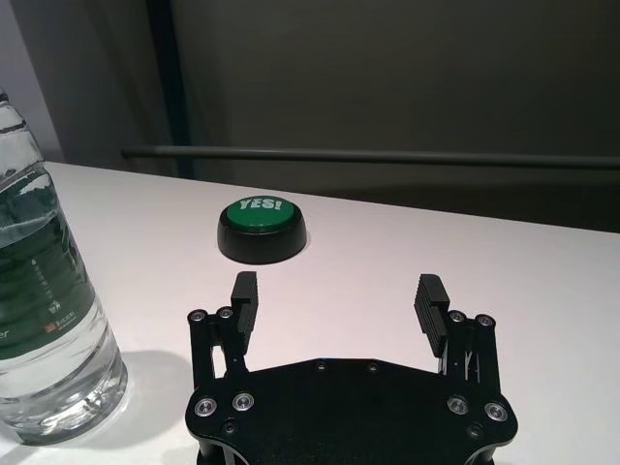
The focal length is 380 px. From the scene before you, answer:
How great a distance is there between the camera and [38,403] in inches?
7.63

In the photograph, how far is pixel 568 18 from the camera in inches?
25.49

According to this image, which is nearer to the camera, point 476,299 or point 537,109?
point 476,299

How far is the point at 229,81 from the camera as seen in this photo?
0.830m

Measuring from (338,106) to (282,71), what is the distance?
137mm

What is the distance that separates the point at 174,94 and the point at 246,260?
0.678m

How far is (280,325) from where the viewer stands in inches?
11.25

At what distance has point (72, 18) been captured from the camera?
2.146 feet

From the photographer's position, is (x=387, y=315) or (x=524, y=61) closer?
(x=387, y=315)

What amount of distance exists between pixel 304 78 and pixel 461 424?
787mm

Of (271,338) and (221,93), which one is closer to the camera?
(271,338)

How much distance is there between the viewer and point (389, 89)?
763mm

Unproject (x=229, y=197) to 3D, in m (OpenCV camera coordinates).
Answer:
(-0.104, -0.048, 0.493)

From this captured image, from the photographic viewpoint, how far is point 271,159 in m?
0.809

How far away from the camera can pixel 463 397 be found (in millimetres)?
104

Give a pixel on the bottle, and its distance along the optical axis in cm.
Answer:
[44,310], 17.7 cm

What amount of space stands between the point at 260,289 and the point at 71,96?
1.916 ft

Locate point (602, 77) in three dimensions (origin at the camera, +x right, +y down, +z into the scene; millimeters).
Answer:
(532, -287, 689)
